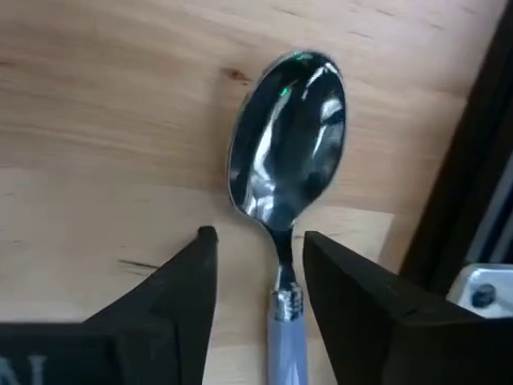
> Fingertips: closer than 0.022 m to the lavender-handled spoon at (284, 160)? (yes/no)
No.
